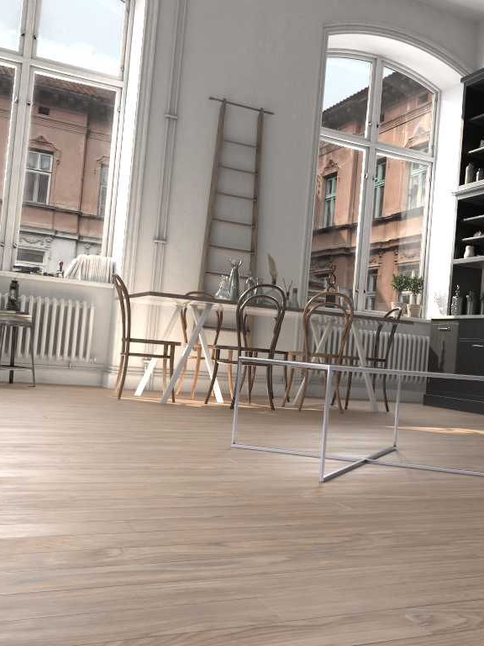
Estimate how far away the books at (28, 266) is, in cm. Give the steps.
Edges: (14, 264), (41, 267)
Physical size ≈ 24.8 cm
Size in the image = sqrt((41 - 14)^2 + (267 - 264)^2) = 27 px
Focal length ≈ 750 px
Depth = focal length * physical size / size in the image = 750 * 24.8 / 27 = 688.9 cm
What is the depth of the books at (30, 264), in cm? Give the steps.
Edges: (14, 263), (43, 266)
Physical size ≈ 25.8 cm
Size in the image = sqrt((43 - 14)^2 + (266 - 263)^2) = 29 px
Depth = focal length * physical size / size in the image = 750 * 25.8 / 29 = 667.2 cm
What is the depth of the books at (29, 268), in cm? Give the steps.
Edges: (13, 266), (42, 269)
Physical size ≈ 26.4 cm
Size in the image = sqrt((42 - 13)^2 + (269 - 266)^2) = 29 px
Depth = focal length * physical size / size in the image = 750 * 26.4 / 29 = 682.8 cm
